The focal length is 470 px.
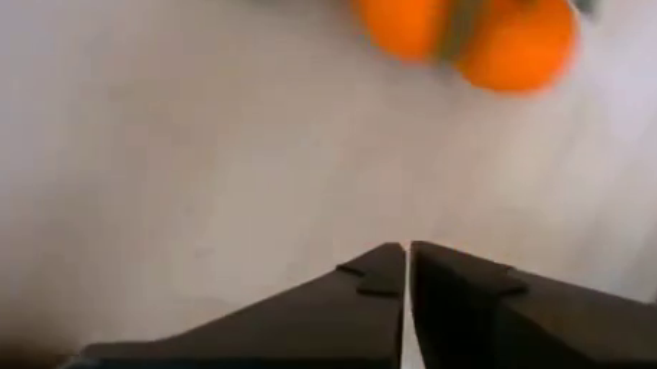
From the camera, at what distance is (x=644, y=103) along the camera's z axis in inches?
9.26

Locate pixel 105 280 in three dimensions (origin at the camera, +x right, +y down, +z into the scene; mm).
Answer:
(-87, 37, 188)

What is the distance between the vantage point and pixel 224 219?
0.19 m

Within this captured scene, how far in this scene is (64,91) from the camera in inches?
6.24

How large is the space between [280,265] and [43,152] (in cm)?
9.9

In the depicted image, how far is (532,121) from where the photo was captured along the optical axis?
0.717 ft

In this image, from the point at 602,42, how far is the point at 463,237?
0.379 ft

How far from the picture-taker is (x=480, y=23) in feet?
0.48

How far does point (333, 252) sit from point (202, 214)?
0.06 meters

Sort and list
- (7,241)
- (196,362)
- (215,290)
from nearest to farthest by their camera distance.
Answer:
(196,362), (7,241), (215,290)

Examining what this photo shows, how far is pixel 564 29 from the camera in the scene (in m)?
0.15

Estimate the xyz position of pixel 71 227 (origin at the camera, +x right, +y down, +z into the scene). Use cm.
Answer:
(-9.4, 1.6, 17.6)

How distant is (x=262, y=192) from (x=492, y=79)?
0.324 ft

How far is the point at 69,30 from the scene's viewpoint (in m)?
0.15

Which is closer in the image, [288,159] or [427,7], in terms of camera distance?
[427,7]

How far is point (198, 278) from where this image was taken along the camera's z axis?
0.654 feet

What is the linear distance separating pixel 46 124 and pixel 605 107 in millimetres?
246

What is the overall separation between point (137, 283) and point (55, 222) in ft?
0.13

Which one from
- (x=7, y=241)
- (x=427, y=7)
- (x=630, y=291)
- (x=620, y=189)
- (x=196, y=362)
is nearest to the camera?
(x=196, y=362)

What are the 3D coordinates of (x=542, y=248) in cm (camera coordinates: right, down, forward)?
(12.0, 3.6, 25.4)

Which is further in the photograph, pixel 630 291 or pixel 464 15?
pixel 630 291

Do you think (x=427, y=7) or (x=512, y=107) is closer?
(x=427, y=7)

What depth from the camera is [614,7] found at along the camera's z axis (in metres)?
0.21
